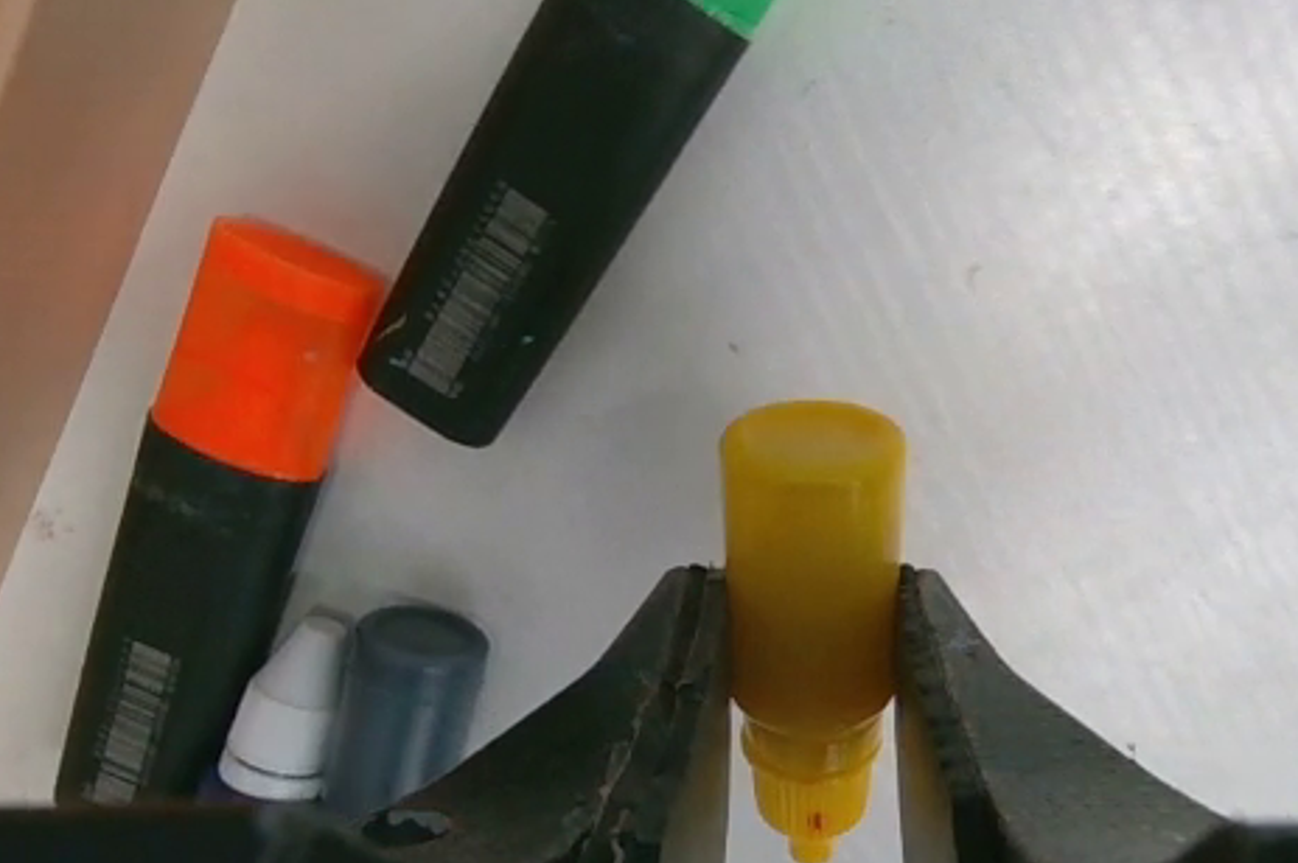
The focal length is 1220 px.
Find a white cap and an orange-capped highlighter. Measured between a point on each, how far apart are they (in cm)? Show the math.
White cap: pixel (276, 746), depth ≈ 18.4 cm
Orange-capped highlighter: pixel (284, 298), depth ≈ 17.1 cm
Offset across the image ≈ 6.7 cm
Depth offset = 18.4 - 17.1 = 1.3 cm
Straight-line distance = sqrt(offset across the image^2 + depth offset^2) = sqrt(6.7^2 + 1.3^2) = 6.8 cm
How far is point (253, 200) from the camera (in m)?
0.181
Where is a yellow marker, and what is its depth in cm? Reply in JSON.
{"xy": [811, 452], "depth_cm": 11.8}
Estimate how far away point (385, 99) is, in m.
0.176
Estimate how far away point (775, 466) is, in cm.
11.6
